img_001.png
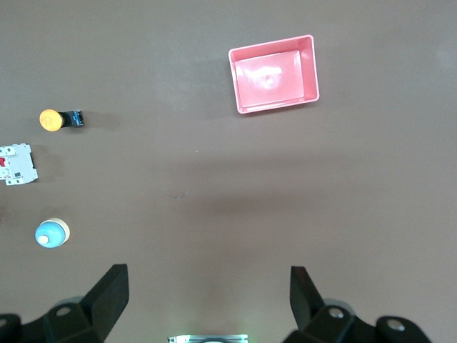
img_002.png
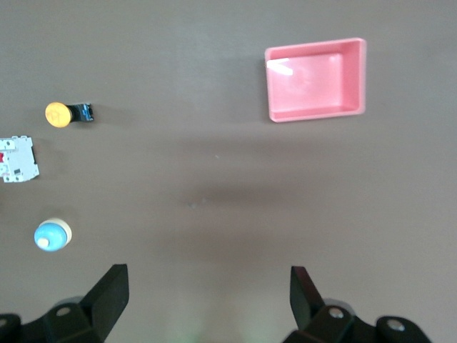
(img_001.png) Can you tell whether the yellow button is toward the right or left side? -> left
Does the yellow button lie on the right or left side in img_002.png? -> left
